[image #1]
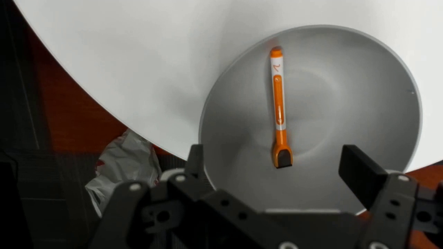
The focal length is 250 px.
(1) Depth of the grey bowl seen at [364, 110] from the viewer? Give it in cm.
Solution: approximately 24.0 cm
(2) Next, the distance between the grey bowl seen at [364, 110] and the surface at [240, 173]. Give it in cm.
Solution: approximately 13.1 cm
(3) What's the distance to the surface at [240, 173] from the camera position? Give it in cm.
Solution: approximately 22.9 cm
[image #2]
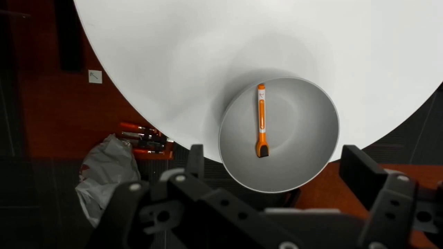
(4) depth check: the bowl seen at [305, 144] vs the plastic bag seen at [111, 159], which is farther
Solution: the plastic bag
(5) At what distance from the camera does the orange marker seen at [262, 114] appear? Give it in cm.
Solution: approximately 35.7 cm
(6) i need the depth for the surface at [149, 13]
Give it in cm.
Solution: approximately 33.3 cm
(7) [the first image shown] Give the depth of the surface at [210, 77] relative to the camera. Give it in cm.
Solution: approximately 24.7 cm
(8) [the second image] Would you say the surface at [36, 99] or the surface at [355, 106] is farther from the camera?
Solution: the surface at [36, 99]
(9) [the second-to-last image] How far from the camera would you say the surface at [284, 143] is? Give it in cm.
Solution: approximately 23.2 cm
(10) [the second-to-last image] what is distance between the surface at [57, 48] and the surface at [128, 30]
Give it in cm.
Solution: approximately 6.8 cm
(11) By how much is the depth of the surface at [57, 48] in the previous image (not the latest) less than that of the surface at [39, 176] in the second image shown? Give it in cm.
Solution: 94.2 cm
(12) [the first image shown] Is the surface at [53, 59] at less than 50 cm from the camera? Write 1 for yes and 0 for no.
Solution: 0
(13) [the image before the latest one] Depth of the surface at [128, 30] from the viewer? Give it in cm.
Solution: approximately 23.1 cm
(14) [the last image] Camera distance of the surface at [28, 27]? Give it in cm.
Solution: approximately 96.3 cm
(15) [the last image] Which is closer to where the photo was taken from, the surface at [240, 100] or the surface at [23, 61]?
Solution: the surface at [240, 100]
